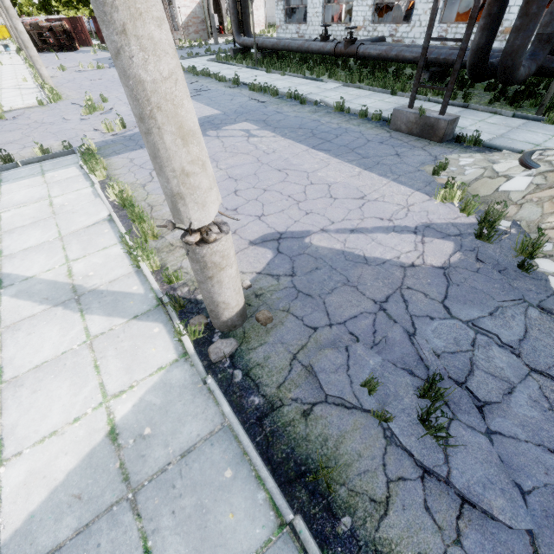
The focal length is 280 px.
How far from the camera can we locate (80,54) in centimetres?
3225

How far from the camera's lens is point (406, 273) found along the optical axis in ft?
14.0

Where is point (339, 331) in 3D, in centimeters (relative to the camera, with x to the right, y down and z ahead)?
(81, 71, 357)

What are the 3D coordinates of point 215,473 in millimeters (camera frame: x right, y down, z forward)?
(-571, 1810, 2557)

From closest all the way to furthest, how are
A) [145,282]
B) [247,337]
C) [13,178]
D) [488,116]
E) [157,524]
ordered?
[157,524], [247,337], [145,282], [13,178], [488,116]

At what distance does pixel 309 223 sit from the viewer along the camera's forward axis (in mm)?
5332

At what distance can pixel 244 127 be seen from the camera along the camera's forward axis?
9.72 metres

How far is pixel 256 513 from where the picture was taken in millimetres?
2336

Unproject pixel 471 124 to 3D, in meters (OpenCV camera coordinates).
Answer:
(6.17, -4.85, 8.79)

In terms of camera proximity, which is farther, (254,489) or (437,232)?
(437,232)

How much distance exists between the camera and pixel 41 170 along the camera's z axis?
25.9ft

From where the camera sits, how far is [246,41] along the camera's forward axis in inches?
822

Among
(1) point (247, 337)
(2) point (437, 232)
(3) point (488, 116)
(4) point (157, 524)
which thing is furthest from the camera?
(3) point (488, 116)

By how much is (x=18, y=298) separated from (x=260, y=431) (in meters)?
4.31

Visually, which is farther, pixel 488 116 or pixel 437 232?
pixel 488 116

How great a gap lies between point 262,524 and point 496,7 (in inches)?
505

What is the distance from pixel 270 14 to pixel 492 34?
58700 millimetres

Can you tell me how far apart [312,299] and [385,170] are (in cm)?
462

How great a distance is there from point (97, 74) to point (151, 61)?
2569 centimetres

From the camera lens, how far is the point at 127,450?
2725mm

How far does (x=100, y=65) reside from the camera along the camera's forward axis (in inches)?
863

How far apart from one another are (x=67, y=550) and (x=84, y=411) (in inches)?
45.5

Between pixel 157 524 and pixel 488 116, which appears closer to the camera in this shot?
pixel 157 524
